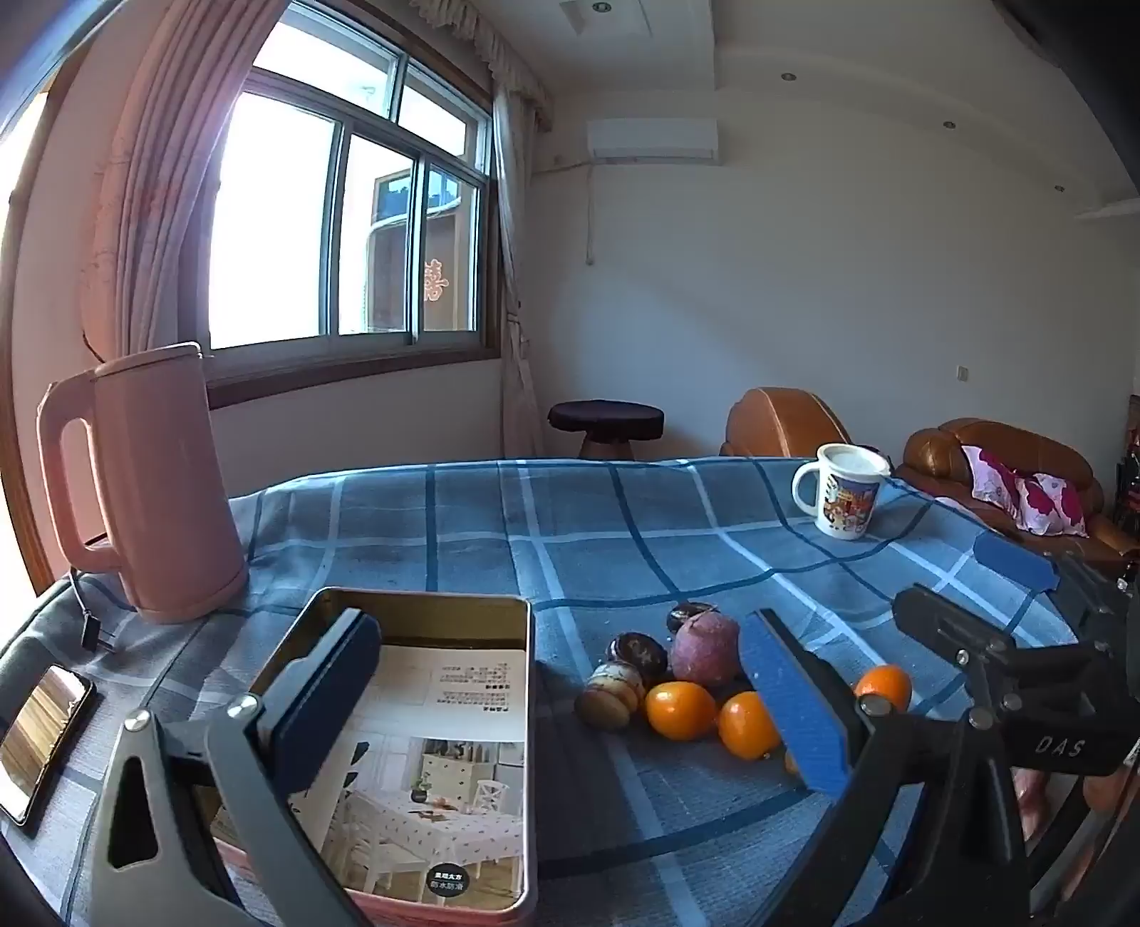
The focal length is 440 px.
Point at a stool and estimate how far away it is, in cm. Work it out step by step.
Pixel: (611, 423)
Edges: (557, 429), (662, 429)
Size in pixels = 662 - 557 = 105 px
Real size ~ 53.0 cm
Distance from the camera = focal length * real size / size in pixels = 440 * 53.0 / 105 = 222.1 cm
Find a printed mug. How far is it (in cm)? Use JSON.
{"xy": [853, 474], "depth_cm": 41.2}
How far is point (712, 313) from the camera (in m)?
2.24
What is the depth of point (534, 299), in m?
2.53
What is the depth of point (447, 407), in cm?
198.2
